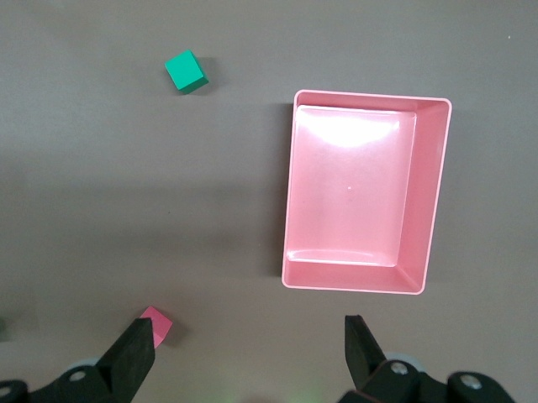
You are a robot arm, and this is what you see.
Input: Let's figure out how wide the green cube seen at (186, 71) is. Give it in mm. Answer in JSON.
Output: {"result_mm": 52}
